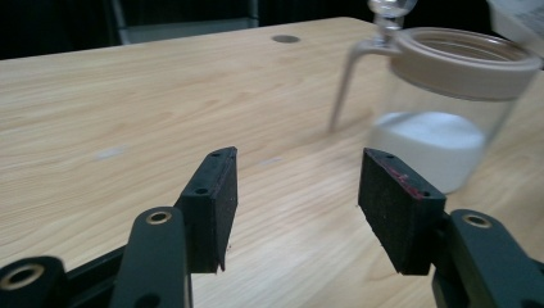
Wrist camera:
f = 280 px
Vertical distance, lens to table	14 centimeters.
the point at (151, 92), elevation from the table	0 centimeters.
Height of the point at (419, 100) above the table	7 centimeters.
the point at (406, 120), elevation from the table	5 centimeters.
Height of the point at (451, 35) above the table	9 centimeters.
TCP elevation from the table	6 centimeters.
